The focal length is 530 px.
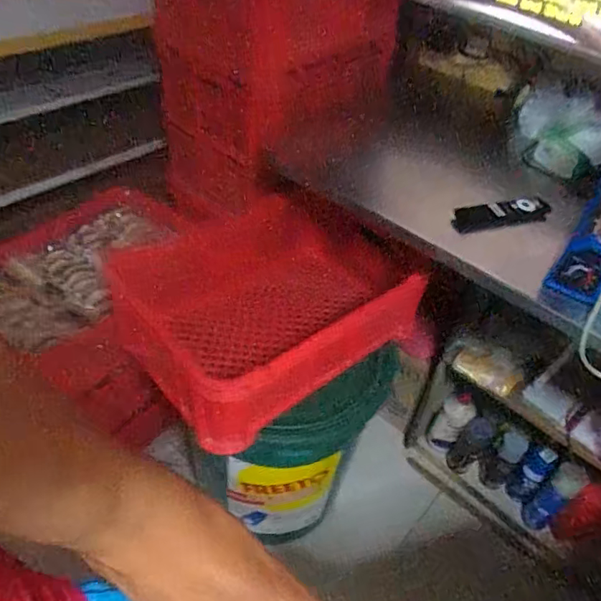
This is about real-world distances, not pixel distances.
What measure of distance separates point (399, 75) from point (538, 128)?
39.9 centimetres

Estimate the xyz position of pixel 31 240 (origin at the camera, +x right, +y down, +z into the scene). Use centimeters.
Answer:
(-59.8, -13.3, 116.8)

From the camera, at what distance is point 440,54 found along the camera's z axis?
1.257 m

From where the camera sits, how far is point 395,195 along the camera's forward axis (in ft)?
5.196

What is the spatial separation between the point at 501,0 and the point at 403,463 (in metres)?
1.120

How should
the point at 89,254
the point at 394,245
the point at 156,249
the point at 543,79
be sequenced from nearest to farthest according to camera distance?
the point at 394,245 → the point at 156,249 → the point at 543,79 → the point at 89,254

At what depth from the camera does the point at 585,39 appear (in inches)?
38.13

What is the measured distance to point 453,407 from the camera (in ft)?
4.499

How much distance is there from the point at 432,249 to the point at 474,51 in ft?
2.206

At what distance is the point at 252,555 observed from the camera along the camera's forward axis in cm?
36.2

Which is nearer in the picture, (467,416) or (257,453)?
(257,453)

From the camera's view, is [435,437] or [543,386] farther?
[435,437]

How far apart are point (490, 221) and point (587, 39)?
418mm

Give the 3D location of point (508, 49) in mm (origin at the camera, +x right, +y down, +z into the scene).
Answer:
(447, -539, 1132)

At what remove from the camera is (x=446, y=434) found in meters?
1.401

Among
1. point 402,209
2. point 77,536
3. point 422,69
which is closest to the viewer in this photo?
point 77,536

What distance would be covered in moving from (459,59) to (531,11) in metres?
0.274

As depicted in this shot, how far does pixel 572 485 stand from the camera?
127.6 cm

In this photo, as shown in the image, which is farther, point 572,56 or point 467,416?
point 467,416

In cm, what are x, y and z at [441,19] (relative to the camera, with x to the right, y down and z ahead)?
(31.0, -61.7, 115.6)

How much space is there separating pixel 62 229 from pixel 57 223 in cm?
3.7

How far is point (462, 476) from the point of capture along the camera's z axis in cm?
139.8

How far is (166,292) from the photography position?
981mm
